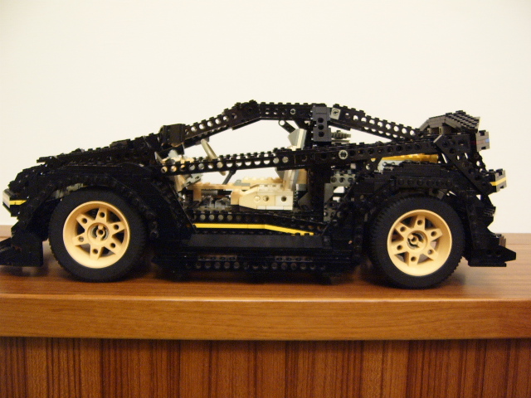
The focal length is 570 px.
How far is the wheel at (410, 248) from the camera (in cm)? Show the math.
Opposite edges: (368, 242), (464, 242)
True span: about 8.4 cm
Span in the image = 464 - 368 = 96 px
Distance = focal length * true span / span in the image = 570 * 8.4 / 96 = 49.9 cm
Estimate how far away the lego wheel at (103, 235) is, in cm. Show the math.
Opposite edges: (48, 235), (145, 235)
True span: about 8.4 cm
Span in the image = 145 - 48 = 97 px
Distance = focal length * true span / span in the image = 570 * 8.4 / 97 = 49.4 cm
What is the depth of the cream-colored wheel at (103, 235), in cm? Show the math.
Opposite edges: (48, 235), (146, 235)
True span: about 8.4 cm
Span in the image = 146 - 48 = 98 px
Distance = focal length * true span / span in the image = 570 * 8.4 / 98 = 48.9 cm
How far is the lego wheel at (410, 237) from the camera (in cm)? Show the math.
Opposite edges: (368, 242), (464, 242)
True span: about 8.4 cm
Span in the image = 464 - 368 = 96 px
Distance = focal length * true span / span in the image = 570 * 8.4 / 96 = 49.9 cm
